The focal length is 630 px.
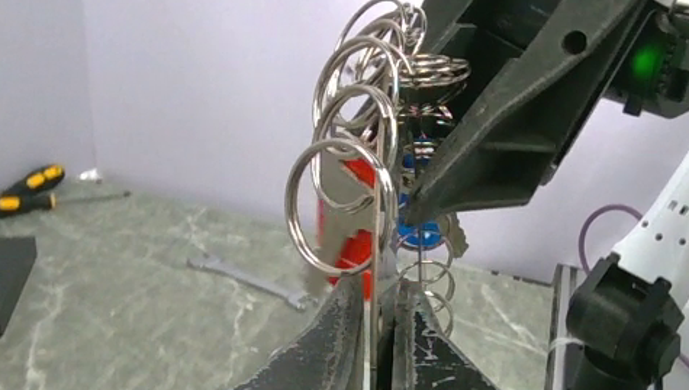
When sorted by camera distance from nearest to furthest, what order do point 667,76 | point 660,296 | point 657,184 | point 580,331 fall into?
point 667,76 < point 660,296 < point 580,331 < point 657,184

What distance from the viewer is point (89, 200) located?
885 millimetres

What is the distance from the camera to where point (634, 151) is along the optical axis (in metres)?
0.736

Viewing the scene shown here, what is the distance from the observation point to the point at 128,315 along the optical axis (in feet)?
2.147

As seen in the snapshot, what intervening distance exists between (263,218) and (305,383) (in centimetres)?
80.0

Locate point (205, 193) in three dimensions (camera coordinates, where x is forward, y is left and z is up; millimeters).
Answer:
(966, 205, 1)

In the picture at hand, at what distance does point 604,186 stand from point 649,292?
1.046ft

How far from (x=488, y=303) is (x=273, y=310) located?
247 mm

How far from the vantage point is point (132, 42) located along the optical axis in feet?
3.008

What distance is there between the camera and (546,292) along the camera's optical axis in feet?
2.469

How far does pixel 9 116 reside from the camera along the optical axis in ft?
2.789

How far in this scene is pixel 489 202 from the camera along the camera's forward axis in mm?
213

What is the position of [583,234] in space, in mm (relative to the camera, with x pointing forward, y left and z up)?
(763, -303, -50)

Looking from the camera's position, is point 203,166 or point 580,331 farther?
point 203,166

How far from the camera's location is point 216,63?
88.5 centimetres

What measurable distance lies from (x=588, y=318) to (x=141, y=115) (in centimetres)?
71.0

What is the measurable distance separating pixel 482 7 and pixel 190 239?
650 millimetres

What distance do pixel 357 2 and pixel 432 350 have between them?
743 millimetres

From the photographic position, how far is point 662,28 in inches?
12.23

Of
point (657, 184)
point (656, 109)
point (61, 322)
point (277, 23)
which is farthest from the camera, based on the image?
point (277, 23)

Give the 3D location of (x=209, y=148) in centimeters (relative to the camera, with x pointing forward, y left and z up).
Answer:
(93.5, 19.1, 6.6)

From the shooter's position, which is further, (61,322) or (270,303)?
(270,303)

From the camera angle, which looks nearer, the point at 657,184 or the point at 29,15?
the point at 657,184
